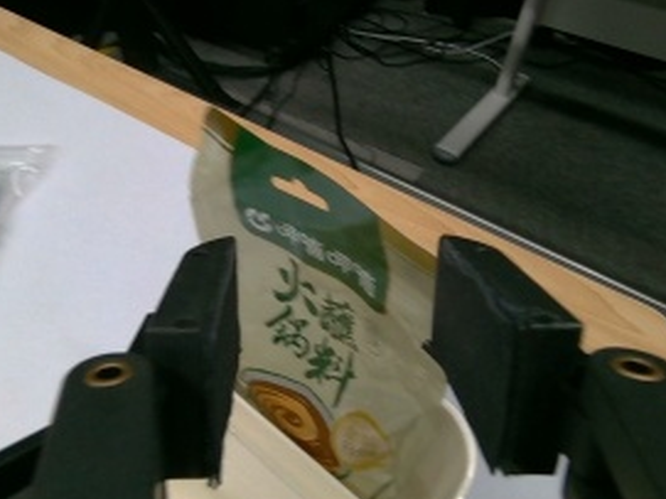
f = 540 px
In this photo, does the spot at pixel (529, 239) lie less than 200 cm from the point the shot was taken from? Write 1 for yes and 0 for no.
1
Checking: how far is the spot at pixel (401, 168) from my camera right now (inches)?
The depth is 57.0 in.
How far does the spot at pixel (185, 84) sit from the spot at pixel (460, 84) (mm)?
It's about 866 mm.
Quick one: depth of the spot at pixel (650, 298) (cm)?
It's about 121.4 cm away.
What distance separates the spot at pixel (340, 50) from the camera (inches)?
Close to 72.0 in.
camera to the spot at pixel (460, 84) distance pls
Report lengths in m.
That's 1.725 m.
